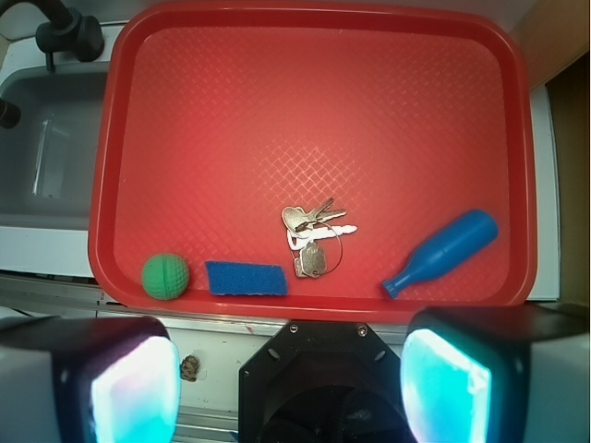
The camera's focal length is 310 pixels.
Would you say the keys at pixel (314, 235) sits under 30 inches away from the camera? Yes
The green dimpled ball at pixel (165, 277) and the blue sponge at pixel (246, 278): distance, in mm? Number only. 69
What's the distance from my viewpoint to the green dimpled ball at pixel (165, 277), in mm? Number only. 259
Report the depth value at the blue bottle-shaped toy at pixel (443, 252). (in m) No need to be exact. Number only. 0.26
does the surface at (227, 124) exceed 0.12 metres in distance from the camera Yes
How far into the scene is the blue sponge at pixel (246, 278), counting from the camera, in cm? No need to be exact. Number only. 27
